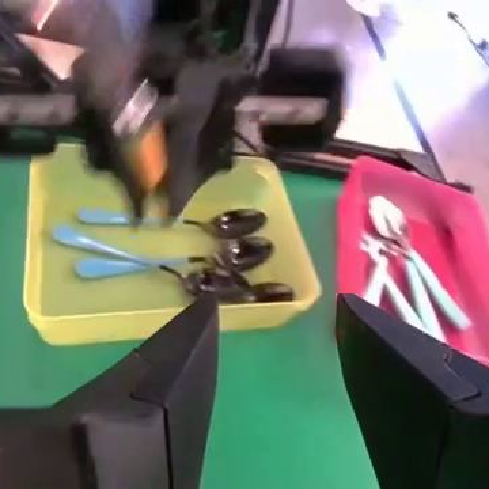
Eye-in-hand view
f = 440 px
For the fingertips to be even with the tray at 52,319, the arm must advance 19.1 cm.
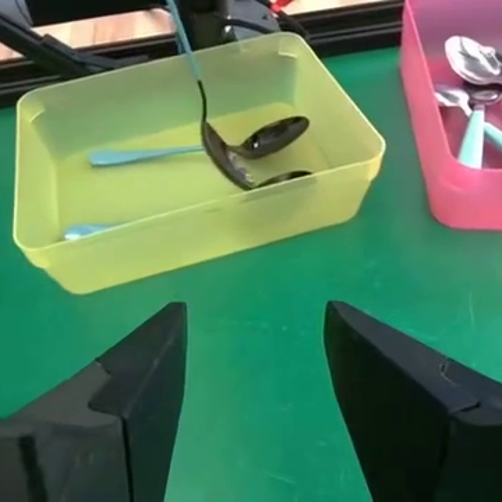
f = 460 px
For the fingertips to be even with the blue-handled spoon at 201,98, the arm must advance 34.3 cm.
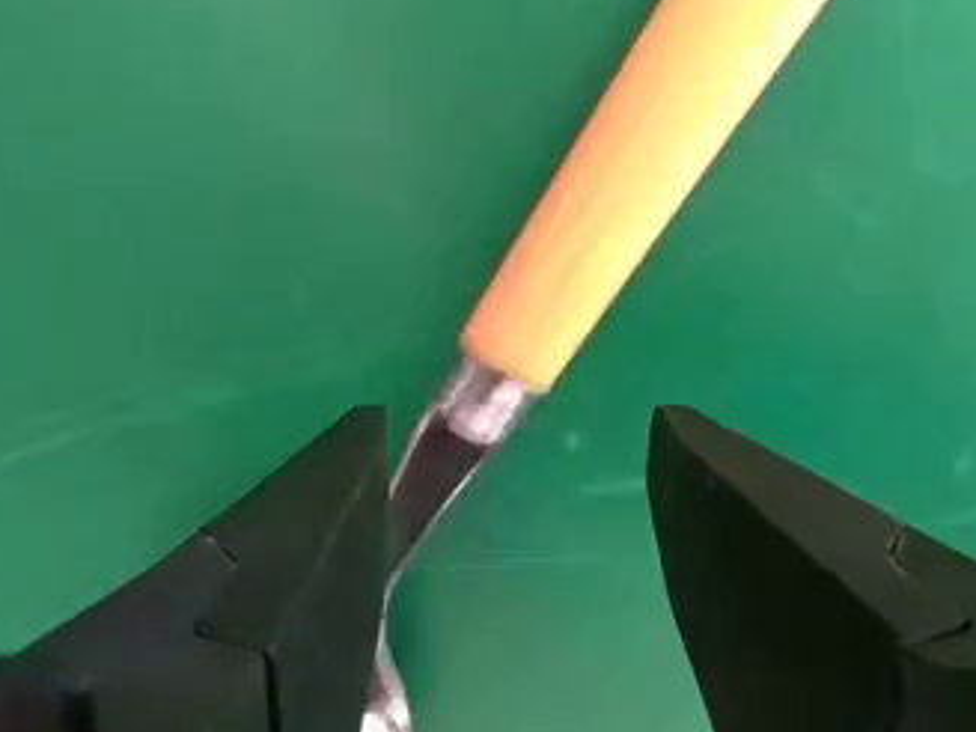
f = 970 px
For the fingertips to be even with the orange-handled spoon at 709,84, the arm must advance 2.1 cm.
